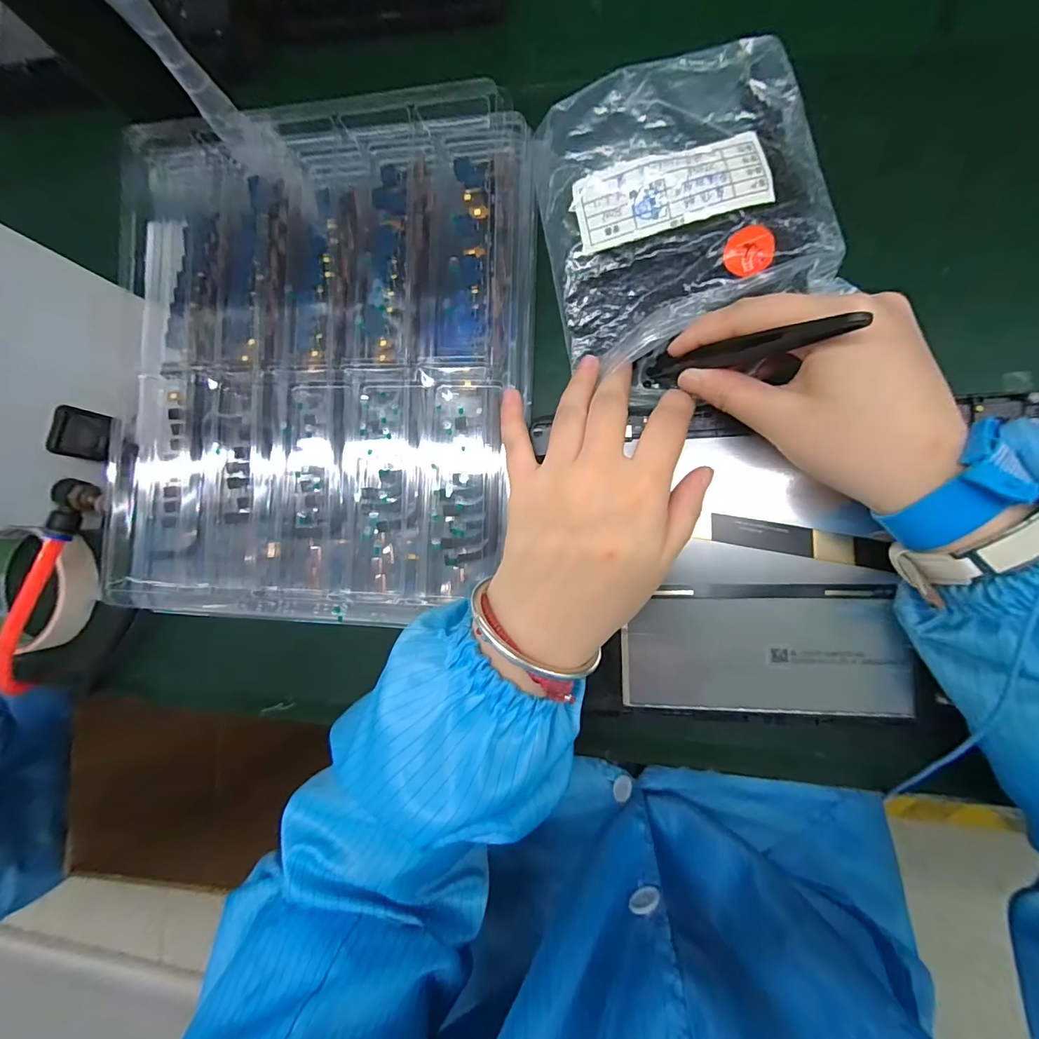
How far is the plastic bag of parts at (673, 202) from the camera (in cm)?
24.5
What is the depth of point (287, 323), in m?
0.229
